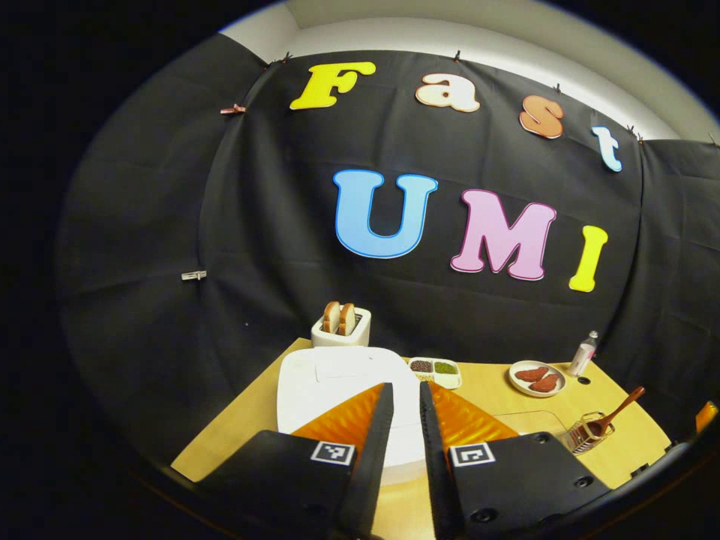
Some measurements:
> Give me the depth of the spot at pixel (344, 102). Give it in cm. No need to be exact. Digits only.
67
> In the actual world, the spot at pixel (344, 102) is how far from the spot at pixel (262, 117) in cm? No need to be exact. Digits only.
33
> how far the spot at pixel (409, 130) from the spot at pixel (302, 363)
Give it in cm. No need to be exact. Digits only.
80
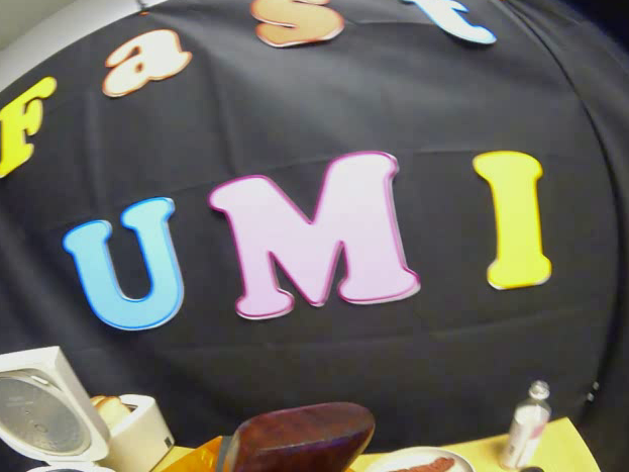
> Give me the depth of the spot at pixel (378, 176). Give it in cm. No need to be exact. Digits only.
61
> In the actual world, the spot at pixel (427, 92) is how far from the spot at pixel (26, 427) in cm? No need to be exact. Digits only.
104
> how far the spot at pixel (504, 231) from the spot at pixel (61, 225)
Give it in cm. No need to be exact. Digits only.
100
